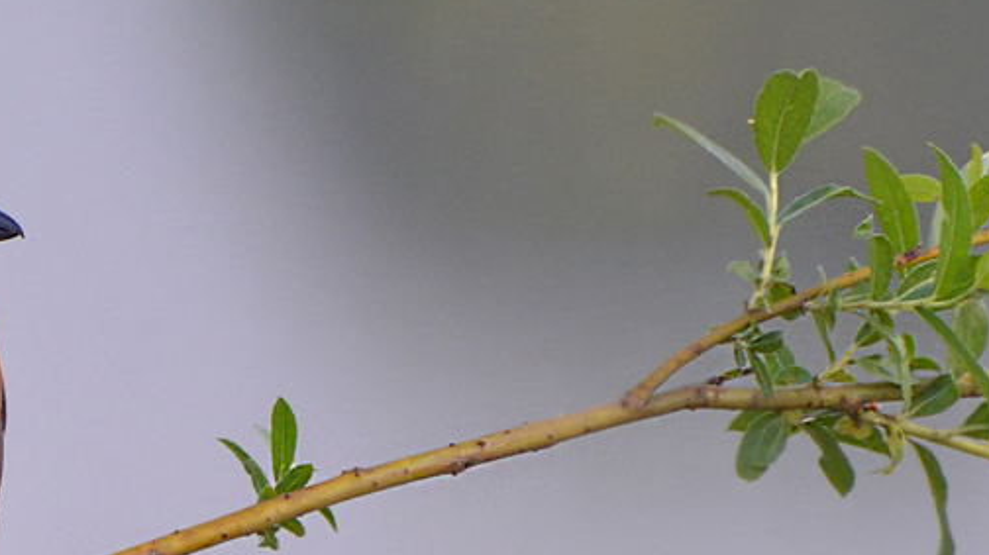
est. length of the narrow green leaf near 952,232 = 2.7 centimetres.
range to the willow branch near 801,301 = 46.1 centimetres.
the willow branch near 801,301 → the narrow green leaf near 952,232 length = 2.9 centimetres.
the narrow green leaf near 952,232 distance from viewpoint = 45.3 centimetres.
